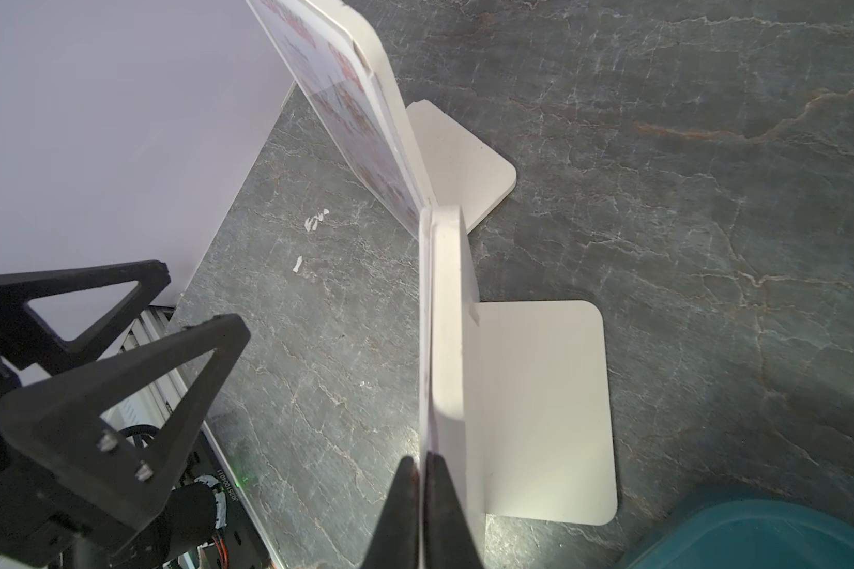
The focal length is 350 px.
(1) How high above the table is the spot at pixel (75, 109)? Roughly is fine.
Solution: About 166 mm.
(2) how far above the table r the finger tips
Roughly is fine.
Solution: About 210 mm.
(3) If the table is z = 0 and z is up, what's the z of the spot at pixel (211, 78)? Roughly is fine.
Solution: About 70 mm.
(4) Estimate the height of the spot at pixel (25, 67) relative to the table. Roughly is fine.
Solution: About 206 mm.
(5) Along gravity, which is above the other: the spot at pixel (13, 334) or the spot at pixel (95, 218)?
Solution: The spot at pixel (13, 334).
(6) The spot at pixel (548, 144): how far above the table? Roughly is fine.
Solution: About 0 mm.
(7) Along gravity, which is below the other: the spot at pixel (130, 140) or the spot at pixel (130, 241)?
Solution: The spot at pixel (130, 241).
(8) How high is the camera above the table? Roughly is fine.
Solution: About 302 mm.
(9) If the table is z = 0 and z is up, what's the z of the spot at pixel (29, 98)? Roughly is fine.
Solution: About 197 mm.
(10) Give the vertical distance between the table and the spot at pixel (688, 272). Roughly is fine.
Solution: About 0 mm.
